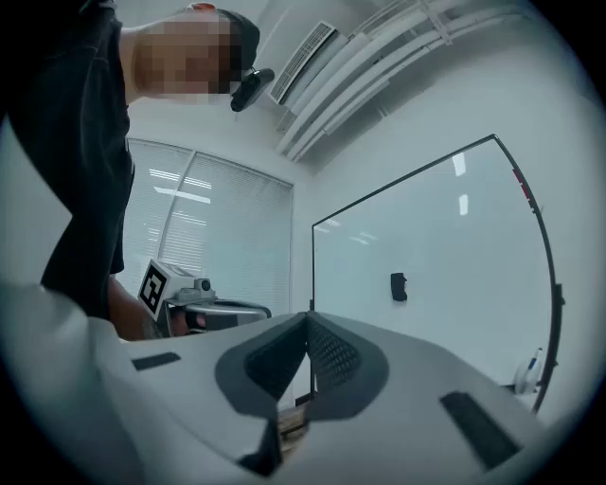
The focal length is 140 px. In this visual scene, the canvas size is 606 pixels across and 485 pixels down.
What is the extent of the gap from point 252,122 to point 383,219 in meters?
2.010

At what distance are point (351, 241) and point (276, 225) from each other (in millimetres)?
819

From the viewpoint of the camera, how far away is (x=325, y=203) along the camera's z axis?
1556 mm

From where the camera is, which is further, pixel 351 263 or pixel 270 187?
pixel 270 187

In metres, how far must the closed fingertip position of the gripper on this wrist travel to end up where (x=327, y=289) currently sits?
0.860

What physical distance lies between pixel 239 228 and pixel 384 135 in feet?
5.043

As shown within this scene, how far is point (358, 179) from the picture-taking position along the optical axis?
120.6 cm

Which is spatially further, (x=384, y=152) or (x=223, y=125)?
(x=223, y=125)

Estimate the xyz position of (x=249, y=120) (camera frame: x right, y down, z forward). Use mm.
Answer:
(-729, -1594, 1497)

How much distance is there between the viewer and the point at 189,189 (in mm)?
1010

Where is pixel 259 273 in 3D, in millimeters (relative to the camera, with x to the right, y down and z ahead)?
(-390, 283, 1205)

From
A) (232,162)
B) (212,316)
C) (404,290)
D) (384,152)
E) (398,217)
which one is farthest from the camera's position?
(232,162)

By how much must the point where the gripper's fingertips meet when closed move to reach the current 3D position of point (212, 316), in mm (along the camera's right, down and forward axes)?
(-104, 39, 37)

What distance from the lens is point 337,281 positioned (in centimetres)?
84.5

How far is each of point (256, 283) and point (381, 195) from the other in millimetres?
1130

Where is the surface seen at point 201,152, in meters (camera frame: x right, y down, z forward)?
(-1.013, -0.864, 1.091)

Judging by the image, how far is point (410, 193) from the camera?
554mm

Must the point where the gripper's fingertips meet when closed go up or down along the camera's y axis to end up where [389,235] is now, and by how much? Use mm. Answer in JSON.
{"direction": "up", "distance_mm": 80}

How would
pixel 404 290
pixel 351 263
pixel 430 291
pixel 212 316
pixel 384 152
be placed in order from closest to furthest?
pixel 212 316 → pixel 430 291 → pixel 404 290 → pixel 351 263 → pixel 384 152

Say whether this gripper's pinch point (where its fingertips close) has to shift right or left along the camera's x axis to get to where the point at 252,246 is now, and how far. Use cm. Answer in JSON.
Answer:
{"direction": "left", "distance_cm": 45.5}

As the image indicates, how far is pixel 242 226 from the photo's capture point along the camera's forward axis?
1.210m

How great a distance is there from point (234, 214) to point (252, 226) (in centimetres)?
19.6

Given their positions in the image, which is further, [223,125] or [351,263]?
[223,125]

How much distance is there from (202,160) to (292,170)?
1.015 m

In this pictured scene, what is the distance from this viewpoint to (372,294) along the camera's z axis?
2.089ft

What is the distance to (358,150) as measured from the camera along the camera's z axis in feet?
4.102

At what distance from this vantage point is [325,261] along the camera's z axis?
0.973m
